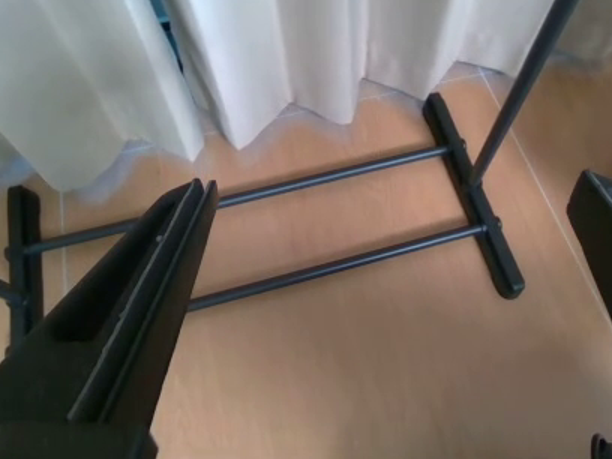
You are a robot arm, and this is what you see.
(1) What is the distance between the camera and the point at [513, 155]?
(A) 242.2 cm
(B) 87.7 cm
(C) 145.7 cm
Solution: (B) 87.7 cm
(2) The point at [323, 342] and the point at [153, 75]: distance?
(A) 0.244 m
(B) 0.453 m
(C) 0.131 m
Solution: (B) 0.453 m
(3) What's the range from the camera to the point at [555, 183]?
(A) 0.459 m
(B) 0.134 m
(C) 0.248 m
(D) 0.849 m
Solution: (D) 0.849 m
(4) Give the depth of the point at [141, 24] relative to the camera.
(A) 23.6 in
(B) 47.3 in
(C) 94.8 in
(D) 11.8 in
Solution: (A) 23.6 in
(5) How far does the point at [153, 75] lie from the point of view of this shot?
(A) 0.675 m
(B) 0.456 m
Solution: (A) 0.675 m
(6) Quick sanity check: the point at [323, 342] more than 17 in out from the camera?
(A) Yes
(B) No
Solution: (A) Yes
